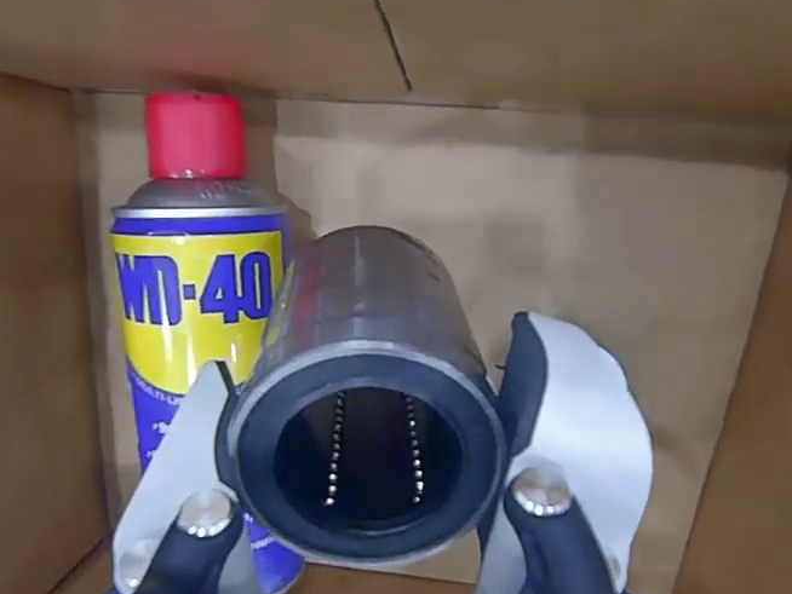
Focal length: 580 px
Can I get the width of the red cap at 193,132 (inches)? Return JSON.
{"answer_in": 1.3}
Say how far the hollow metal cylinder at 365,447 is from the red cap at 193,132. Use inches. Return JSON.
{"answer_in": 5.6}
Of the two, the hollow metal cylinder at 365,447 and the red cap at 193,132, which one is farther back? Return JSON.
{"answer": "red cap"}
